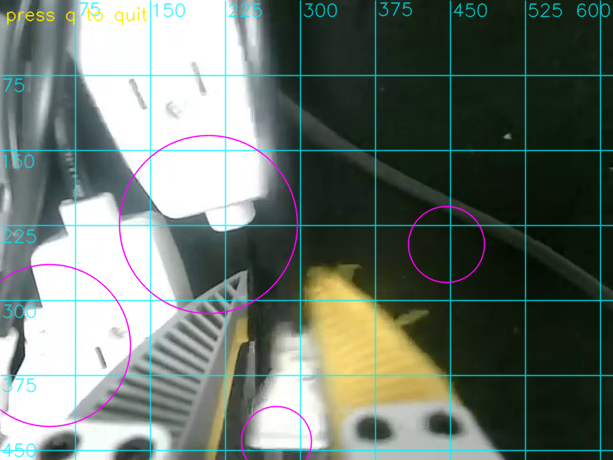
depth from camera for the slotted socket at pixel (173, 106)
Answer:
0.081 meters
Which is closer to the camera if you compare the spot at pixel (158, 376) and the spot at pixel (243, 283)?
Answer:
the spot at pixel (158, 376)
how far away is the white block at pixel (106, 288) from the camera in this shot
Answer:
0.097 meters
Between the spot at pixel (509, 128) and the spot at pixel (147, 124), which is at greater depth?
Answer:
the spot at pixel (509, 128)
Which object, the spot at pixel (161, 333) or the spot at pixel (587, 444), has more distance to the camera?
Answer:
the spot at pixel (587, 444)
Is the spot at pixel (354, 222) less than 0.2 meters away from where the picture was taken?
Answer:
yes
